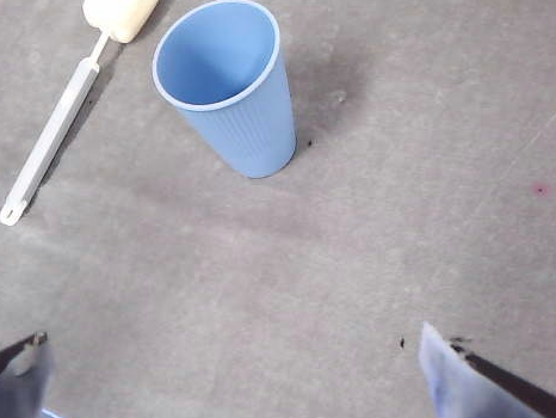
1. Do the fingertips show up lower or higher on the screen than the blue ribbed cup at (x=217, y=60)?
Lower
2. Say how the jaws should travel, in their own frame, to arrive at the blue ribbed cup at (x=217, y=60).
0.6 inches to the left, 2.2 inches up, 11.2 inches forward
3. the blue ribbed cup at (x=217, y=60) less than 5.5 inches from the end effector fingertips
No
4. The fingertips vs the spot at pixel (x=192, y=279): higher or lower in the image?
Lower
